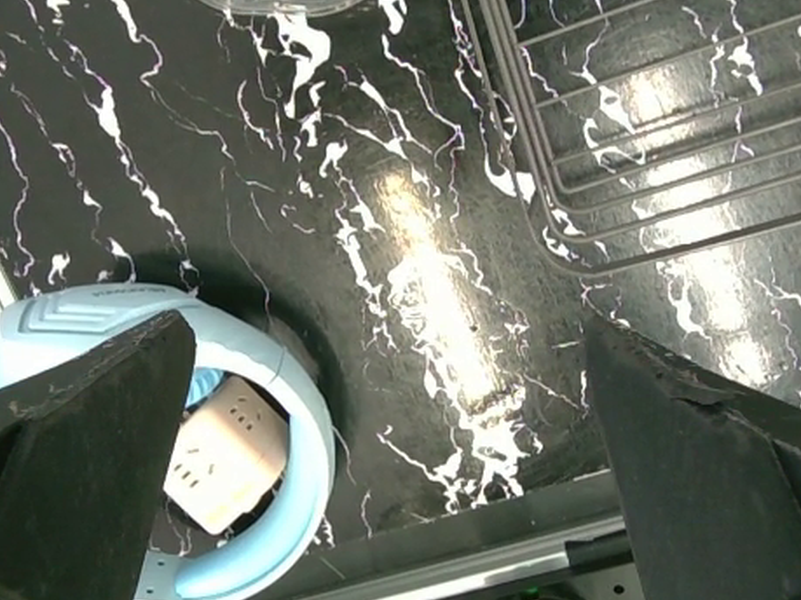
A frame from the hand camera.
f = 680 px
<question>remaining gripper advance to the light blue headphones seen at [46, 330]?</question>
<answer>I'd say 9.7 centimetres.</answer>
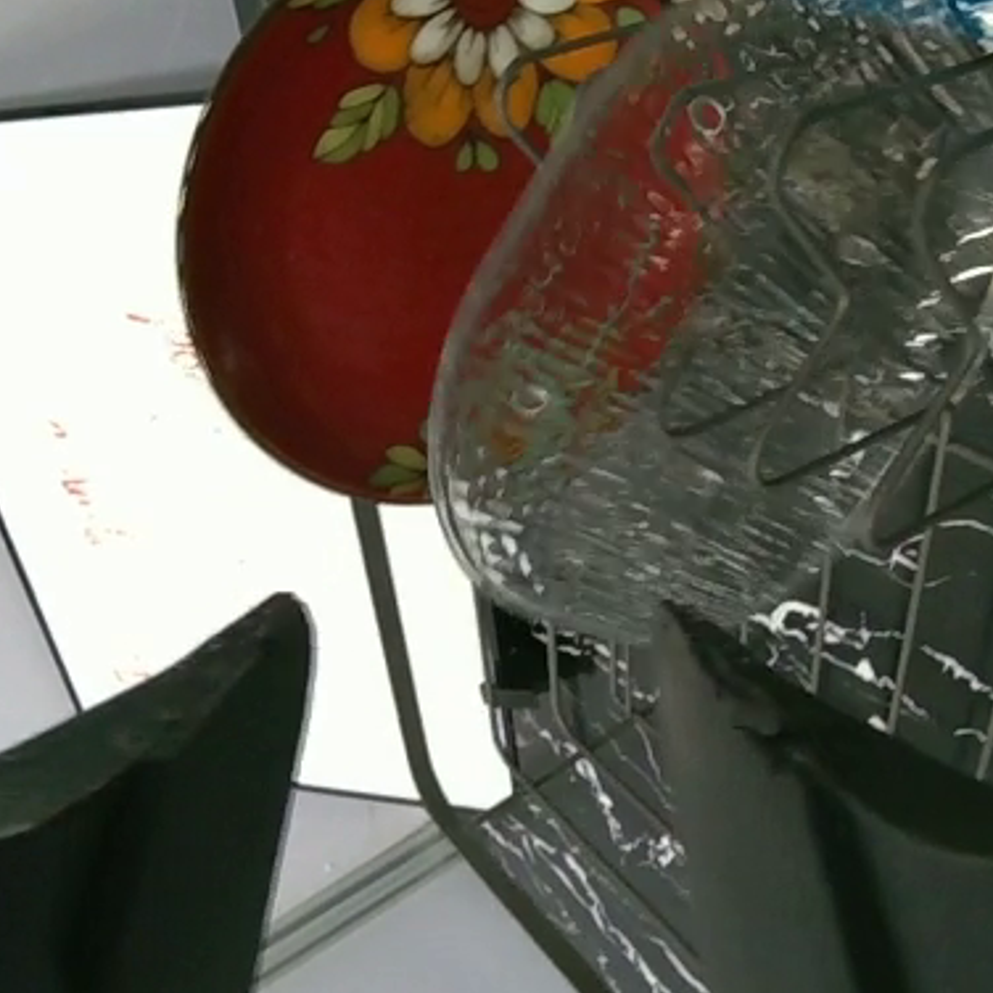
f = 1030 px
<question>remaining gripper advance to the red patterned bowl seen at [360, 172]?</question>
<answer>I'd say 14.5 centimetres.</answer>
